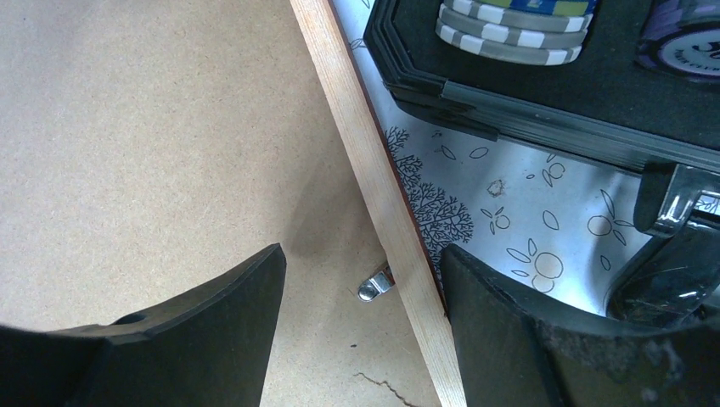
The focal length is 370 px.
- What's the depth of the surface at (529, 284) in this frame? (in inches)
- 5.8 inches
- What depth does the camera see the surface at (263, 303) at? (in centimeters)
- 11.7 centimeters
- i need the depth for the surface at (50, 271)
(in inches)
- 7.3 inches
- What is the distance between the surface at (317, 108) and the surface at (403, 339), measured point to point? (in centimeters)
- 10.2 centimeters
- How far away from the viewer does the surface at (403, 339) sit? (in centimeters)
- 15.0 centimeters
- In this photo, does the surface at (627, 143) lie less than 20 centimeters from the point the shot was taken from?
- Yep
